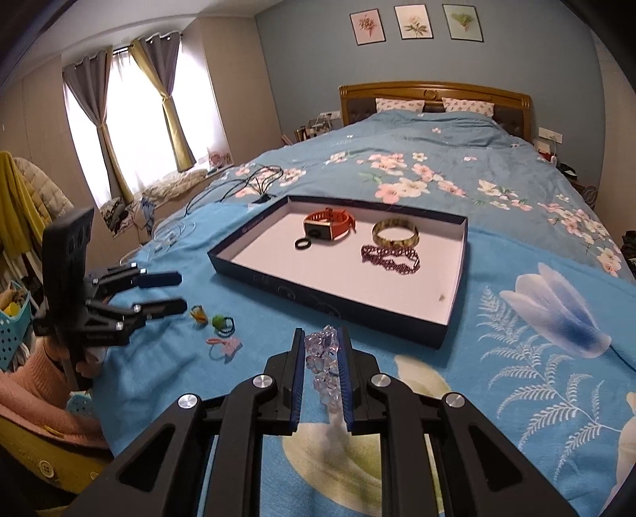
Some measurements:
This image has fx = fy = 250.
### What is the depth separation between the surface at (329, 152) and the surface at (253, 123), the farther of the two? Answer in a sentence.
Seen from the camera, the surface at (253, 123) lies further off than the surface at (329, 152) by about 1.30m.

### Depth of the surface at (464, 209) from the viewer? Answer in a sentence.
The depth of the surface at (464, 209) is 0.47m.

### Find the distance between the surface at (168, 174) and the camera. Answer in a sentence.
The z-distance from the camera to the surface at (168, 174) is 2.10m.

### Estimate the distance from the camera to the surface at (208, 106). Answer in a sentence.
The distance between the camera and the surface at (208, 106) comes out to 1.93m.

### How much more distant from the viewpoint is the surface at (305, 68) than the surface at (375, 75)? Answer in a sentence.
Behind the surface at (375, 75), at a greater camera distance, sits the surface at (305, 68), by 0.26m.

